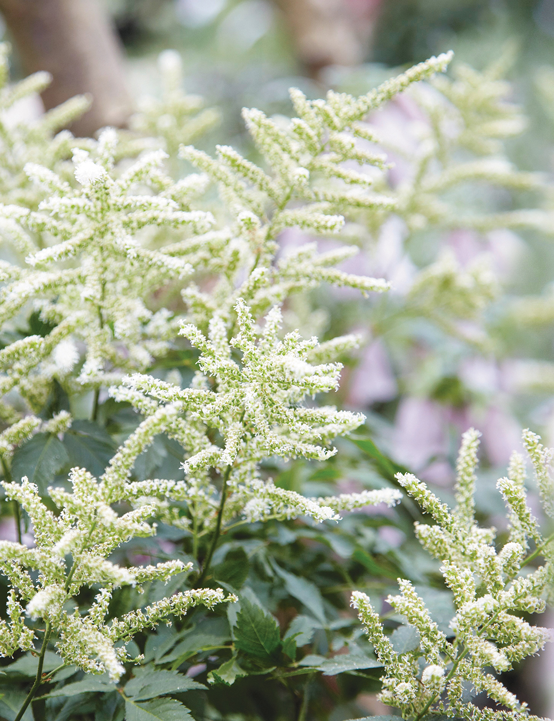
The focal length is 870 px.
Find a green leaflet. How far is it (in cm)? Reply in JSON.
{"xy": [340, 663], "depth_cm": 43.8}
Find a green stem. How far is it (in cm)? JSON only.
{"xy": [101, 324], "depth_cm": 48.4}
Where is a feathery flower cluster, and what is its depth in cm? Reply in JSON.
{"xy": [242, 422], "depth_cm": 42.0}
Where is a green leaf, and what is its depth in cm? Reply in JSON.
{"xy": [159, 684], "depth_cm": 42.3}
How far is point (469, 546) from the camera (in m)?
0.422
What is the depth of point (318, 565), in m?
0.566
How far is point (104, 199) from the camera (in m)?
0.443
